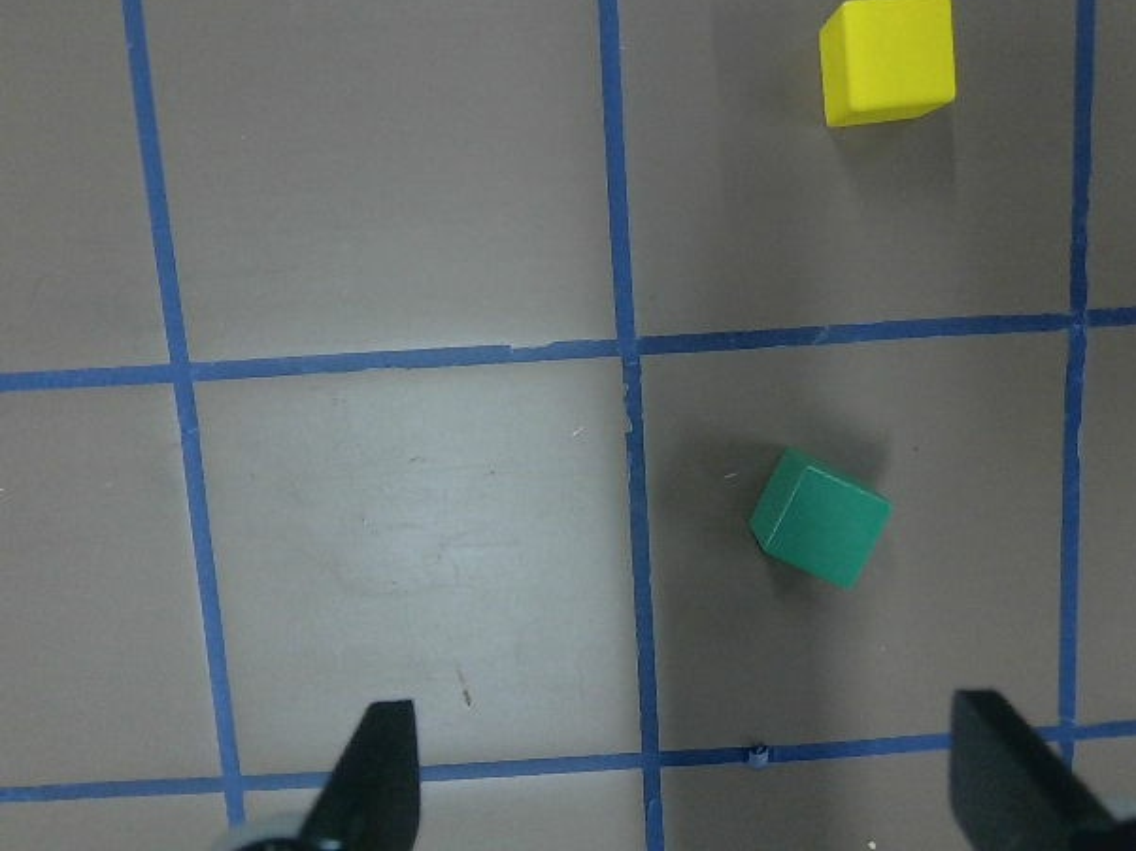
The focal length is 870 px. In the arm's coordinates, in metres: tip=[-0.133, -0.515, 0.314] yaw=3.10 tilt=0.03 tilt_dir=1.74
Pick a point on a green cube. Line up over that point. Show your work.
Green cube: pixel (816, 519)
Going straight down, the gripper lands at: (627, 425)
Error right in the picture ≈ 0.093 m
Error up in the picture ≈ -0.040 m
Picture right, in the arm's axes = (cos(yaw), sin(yaw)) = (cos(3.10), sin(3.10)) = (-0.999, 0.042)
Picture up, in the arm's axes = (-sin(yaw), cos(yaw)) = (-0.042, -0.999)
Move = error right · picture right + error up · picture up = 0.093 · (-0.999, 0.042) + (-0.040) · (-0.042, -0.999) = (-0.091, 0.044) m
Target = tip + move = (-0.133, -0.515) + (-0.091, 0.044) = (-0.224, -0.471) m
Length of the move = √((-0.091)² + 0.044²) = 0.101 m
Lined up already (within 0.02 m)? 0.101 ≥ 0.02, so no
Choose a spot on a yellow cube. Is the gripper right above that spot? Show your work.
Yellow cube: pixel (887, 44)
Going straight down, the gripper lands at: (627, 425)
Error right in the picture ≈ 0.120 m
Error up in the picture ≈ 0.187 m
Picture right, in the arm's axes = (cos(yaw), sin(yaw)) = (cos(3.10), sin(3.10)) = (-0.999, 0.042)
Picture up, in the arm's axes = (-sin(yaw), cos(yaw)) = (-0.042, -0.999)
Move = error right · picture right + error up · picture up = 0.120 · (-0.999, 0.042) + 0.187 · (-0.042, -0.999) = (-0.128, -0.182) m
Target = tip + move = (-0.133, -0.515) + (-0.128, -0.182) = (-0.261, -0.697) m
Length of the move = √((-0.128)² + (-0.182)²) = 0.223 m
Lined up (within 0.02 m)? 0.223 ≥ 0.02, so no
